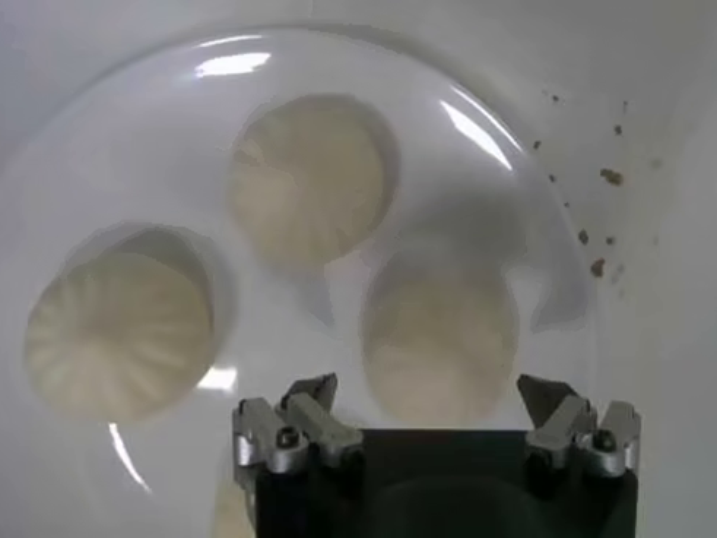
Q: What's the range from the camera to the spot at pixel column 229, row 500? Tell me briefly.
A: 26.1 cm or so.
Q: What's the distance to the spot at pixel column 13, row 183 from the camera position? Tell me briefly.
A: 24.4 cm from the camera.
Q: Give the depth of the spot at pixel column 51, row 478 relative to the camera. Tell me briefly.
A: The depth is 25.7 cm.
Q: Quick one: depth of the spot at pixel column 507, row 62? Tell me briefly.
A: It's about 27.7 cm away.
Q: Where along the depth axis is the spot at pixel column 451, row 317, counting from the camera? Tell me briefly.
A: Roughly 26.7 cm from the viewpoint.
Q: In this picture, how far from the camera is the spot at pixel column 692, row 348? Tell me briefly.
A: That's 27.5 cm.
Q: Please tell me the depth of the spot at pixel column 665, row 244 as seen from the camera. Tell me briefly.
A: 27.7 cm.
